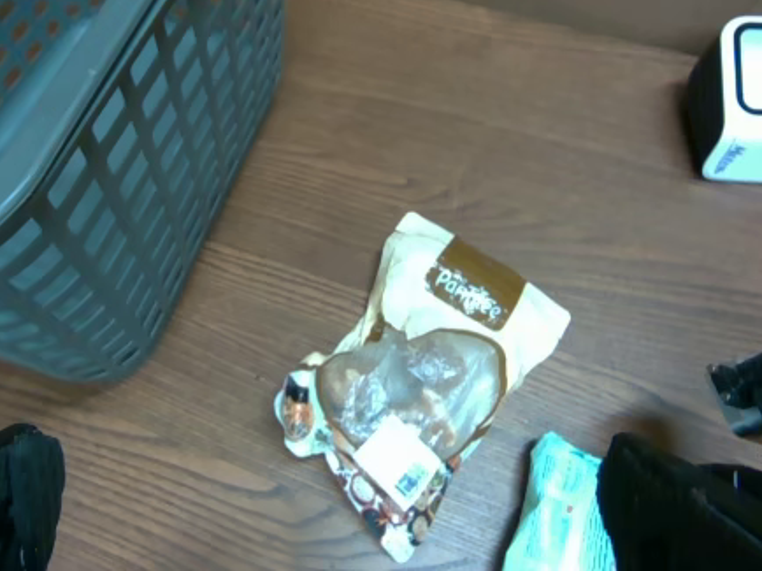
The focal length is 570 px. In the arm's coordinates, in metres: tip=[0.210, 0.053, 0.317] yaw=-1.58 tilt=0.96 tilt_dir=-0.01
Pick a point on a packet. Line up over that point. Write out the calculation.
Packet: pixel (387, 404)
Spot straight below the gripper: (318, 543)
Error right in the picture ~ 0.045 m
Error up in the picture ~ 0.083 m
Picture right, in the arm's axes = (cos(yaw), sin(yaw)) = (cos(-1.58), sin(-1.58)) = (-0.009, -1.000)
Picture up, in the arm's axes = (-sin(yaw), cos(yaw)) = (1.000, -0.009)
Move = error right * picture right + error up * picture up = 0.045 * (-0.009, -1.000) + 0.083 * (1.000, -0.009) = (0.083, -0.046) m
Target = tip + move = (0.210, 0.053) + (0.083, -0.046) = (0.293, 0.007) m
Length of the move = sqrt(0.083**2 + (-0.046)**2) = 0.095 m
Lined up already (within 0.02 m)? 0.095 >= 0.02, so no
